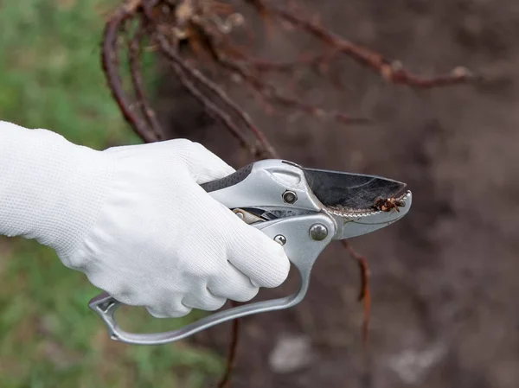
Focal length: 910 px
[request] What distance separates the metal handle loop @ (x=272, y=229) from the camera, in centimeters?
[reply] approx. 55 cm
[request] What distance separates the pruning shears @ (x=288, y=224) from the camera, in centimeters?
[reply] approx. 55 cm
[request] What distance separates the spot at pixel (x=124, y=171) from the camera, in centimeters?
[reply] approx. 54 cm
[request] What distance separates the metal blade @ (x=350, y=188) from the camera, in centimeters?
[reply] approx. 54 cm
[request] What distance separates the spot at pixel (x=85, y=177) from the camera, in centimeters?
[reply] approx. 53 cm
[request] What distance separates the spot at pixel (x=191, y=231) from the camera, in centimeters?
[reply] approx. 54 cm
